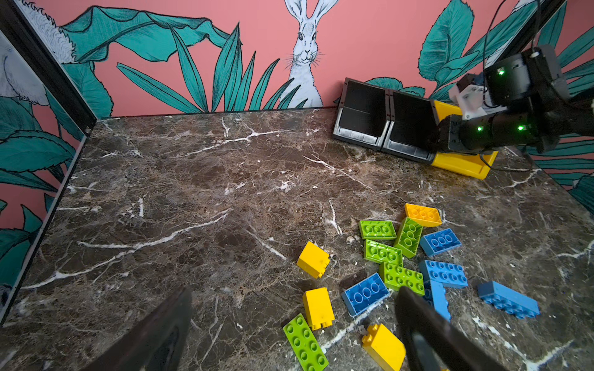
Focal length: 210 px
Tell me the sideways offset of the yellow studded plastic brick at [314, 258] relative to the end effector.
Right by 4.0 cm.
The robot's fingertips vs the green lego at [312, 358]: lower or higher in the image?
Higher.
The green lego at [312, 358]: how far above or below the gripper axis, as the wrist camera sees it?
Down by 22.8 cm.
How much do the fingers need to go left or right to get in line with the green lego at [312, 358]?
Right by 3.0 cm.
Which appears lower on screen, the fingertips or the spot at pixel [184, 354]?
The spot at pixel [184, 354].
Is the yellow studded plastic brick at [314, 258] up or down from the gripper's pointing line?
Down.
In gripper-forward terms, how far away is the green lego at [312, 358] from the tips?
Approx. 8.2 cm.
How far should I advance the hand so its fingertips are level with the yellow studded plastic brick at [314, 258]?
Approx. 17.7 cm.
